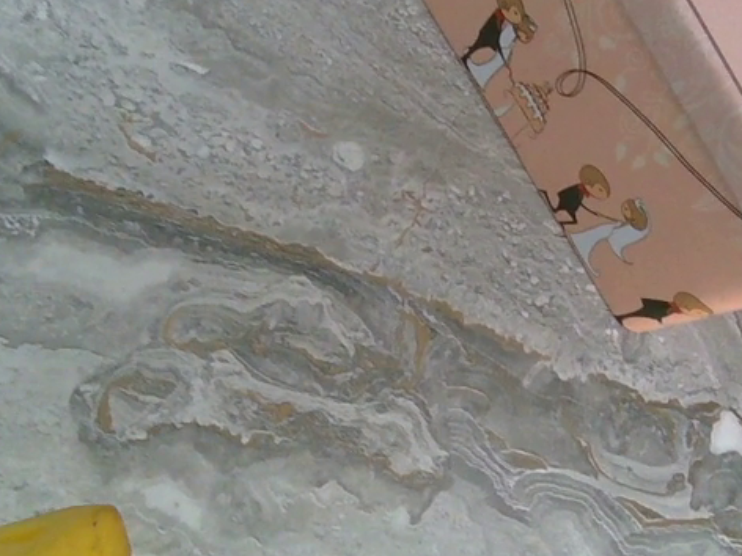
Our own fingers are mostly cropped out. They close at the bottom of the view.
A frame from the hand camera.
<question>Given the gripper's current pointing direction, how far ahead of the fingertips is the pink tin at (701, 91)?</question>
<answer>About 3.8 in</answer>
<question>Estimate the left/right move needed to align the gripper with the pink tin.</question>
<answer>Right 2.7 in</answer>
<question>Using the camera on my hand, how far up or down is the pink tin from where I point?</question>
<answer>Up 2.1 in</answer>
